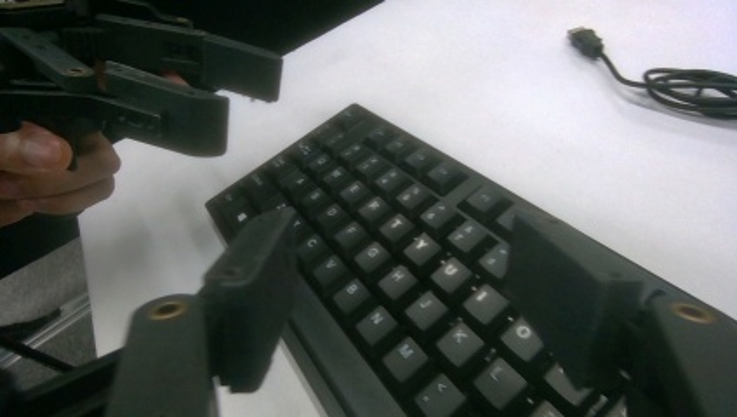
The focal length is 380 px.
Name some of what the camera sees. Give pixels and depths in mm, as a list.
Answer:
- keys (397, 228): 186 mm

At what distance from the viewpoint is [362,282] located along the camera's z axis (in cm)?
17.8

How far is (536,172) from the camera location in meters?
0.22

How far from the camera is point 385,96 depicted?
0.31 m

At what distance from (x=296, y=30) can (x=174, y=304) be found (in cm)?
46.4

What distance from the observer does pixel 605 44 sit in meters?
0.28

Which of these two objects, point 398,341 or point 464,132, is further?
point 464,132

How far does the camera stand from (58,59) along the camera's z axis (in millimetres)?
133

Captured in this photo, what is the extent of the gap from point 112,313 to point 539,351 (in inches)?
9.09

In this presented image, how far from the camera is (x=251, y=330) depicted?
0.07 metres

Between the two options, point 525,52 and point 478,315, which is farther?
point 525,52

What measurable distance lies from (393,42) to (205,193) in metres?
0.23

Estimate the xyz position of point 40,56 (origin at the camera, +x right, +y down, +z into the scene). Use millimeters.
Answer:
(-114, -53, 131)

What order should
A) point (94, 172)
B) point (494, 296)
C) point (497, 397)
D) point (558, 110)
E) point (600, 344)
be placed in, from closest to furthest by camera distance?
point (600, 344) → point (497, 397) → point (494, 296) → point (94, 172) → point (558, 110)

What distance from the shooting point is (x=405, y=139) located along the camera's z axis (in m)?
0.23

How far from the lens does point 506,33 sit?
33.0 centimetres

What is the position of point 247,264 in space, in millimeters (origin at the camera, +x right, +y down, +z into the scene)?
(-22, 10, 70)

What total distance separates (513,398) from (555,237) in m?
0.07
